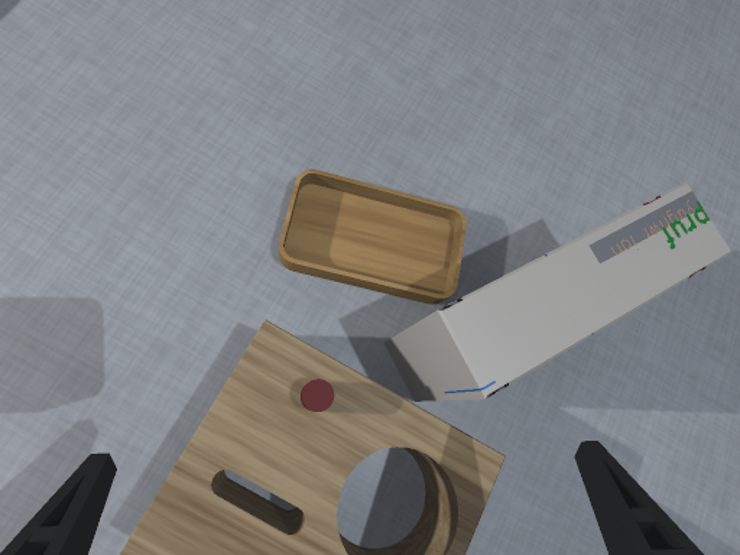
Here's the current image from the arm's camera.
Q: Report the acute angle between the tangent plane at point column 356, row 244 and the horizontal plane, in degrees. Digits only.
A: 0
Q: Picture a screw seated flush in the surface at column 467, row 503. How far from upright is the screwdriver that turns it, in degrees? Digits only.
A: 0
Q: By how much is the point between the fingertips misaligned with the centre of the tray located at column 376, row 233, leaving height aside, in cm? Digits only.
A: 8
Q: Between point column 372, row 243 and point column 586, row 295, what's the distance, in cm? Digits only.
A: 9
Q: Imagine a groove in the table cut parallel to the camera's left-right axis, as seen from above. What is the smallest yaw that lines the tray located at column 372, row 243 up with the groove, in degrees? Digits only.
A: 12
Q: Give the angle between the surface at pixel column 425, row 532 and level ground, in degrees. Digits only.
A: 90
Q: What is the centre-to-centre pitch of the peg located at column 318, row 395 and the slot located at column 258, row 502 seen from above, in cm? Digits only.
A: 3
